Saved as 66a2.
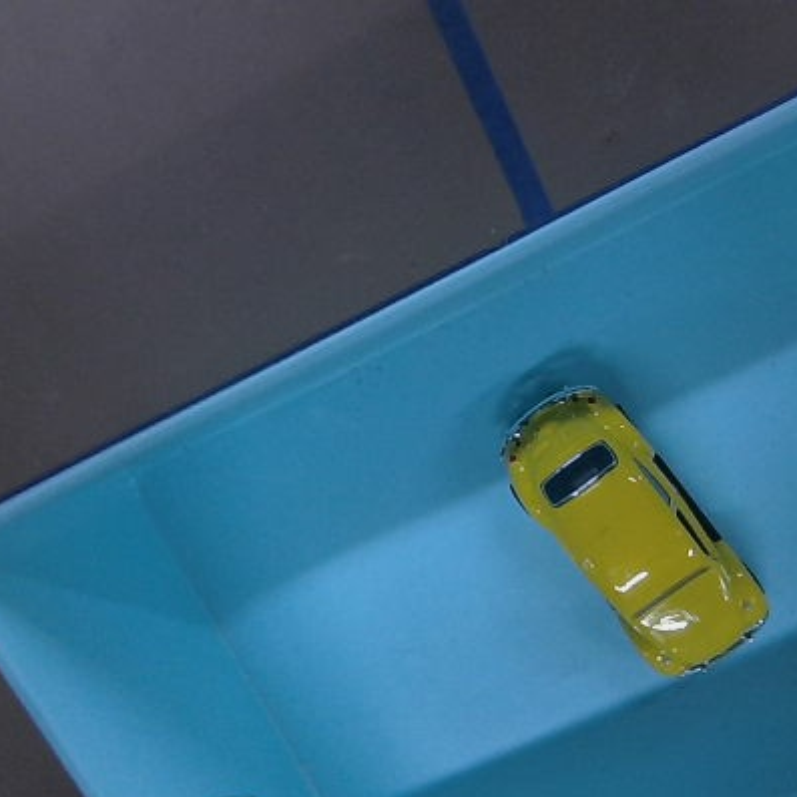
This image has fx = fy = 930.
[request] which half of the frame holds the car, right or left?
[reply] Right
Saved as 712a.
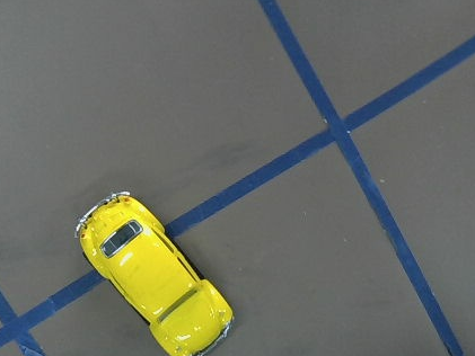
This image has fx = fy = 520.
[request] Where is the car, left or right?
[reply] Left
